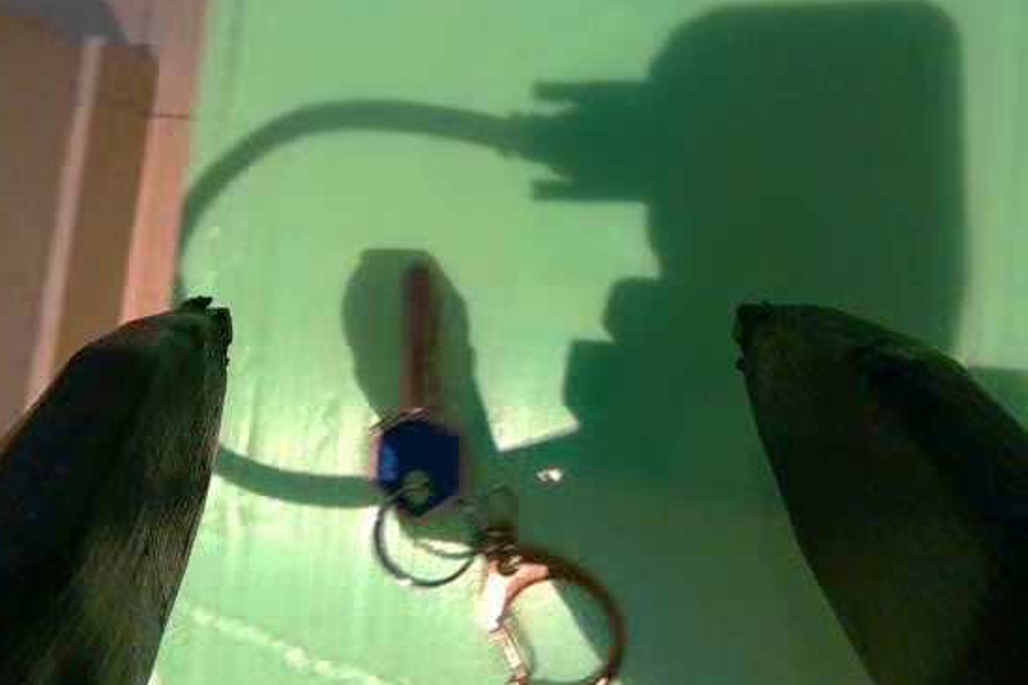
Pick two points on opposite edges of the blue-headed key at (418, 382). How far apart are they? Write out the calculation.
Physical size ≈ 4.5 cm
Endpoints: (418, 264), (418, 517)
Apparent size = 517 - 264 = 253 px
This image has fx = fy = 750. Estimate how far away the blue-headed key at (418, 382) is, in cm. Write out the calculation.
Depth = focal length × physical size / apparent size = 750 × 4.5 / 253 = 13.3 cm
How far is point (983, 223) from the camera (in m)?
0.117
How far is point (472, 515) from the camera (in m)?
0.131
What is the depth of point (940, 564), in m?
0.066
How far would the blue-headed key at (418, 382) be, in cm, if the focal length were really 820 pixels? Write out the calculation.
Depth = focal length × physical size / apparent size = 820 × 4.5 / 253 = 14.6 cm
